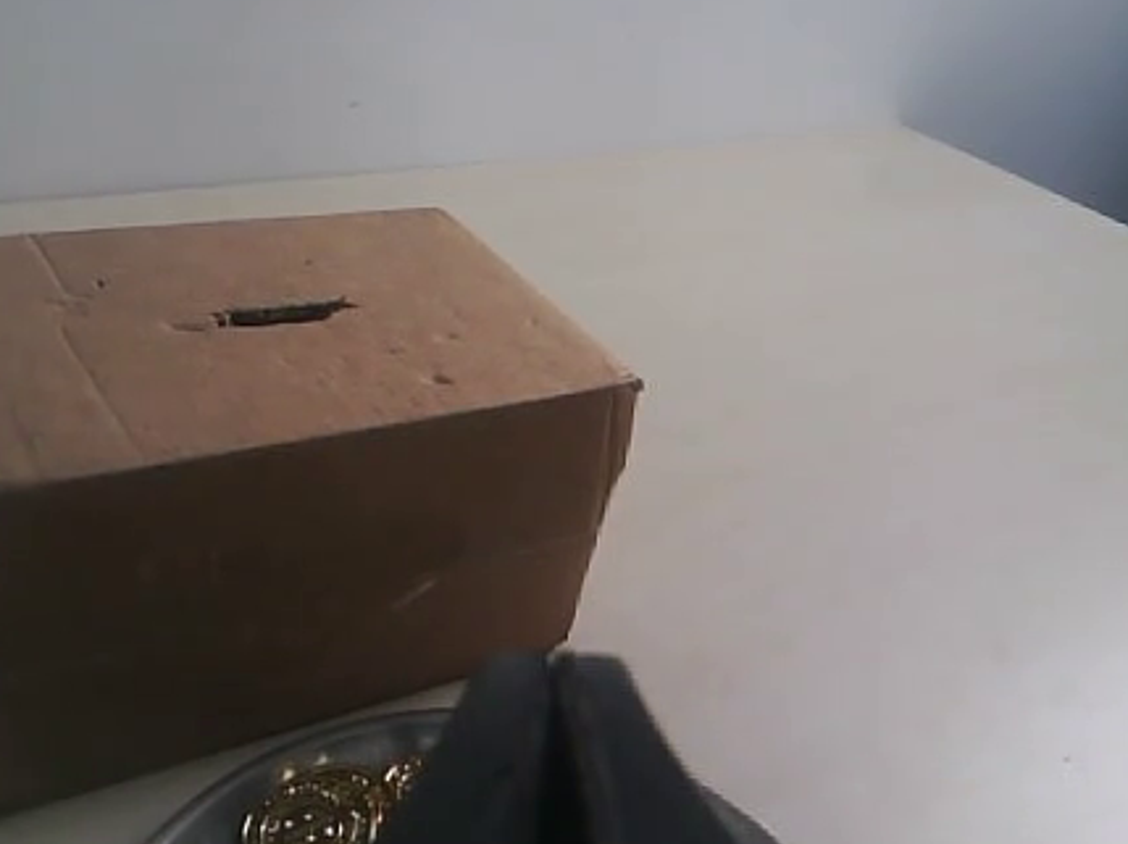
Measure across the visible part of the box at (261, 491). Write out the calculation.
True size ≈ 16.2 cm
Edge pixels: (191, 226), (321, 717)
Size in pixels = sqrt((321 - 191)^2 + (717 - 226)^2) = 508 px
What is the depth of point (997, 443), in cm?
62.3
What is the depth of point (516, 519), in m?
0.391
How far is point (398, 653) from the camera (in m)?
0.395
